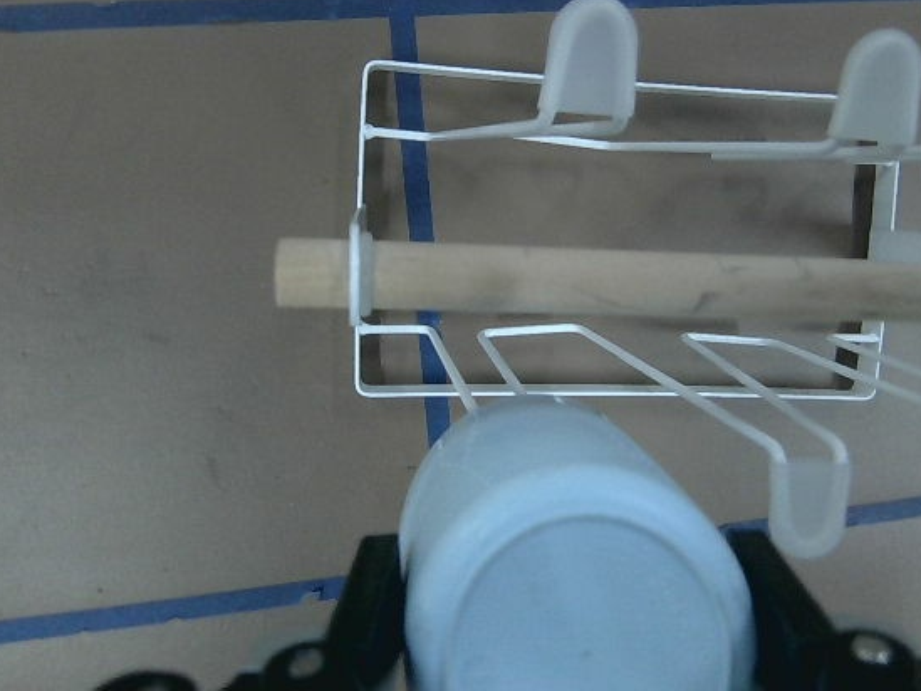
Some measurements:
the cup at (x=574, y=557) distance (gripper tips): 3.8 cm
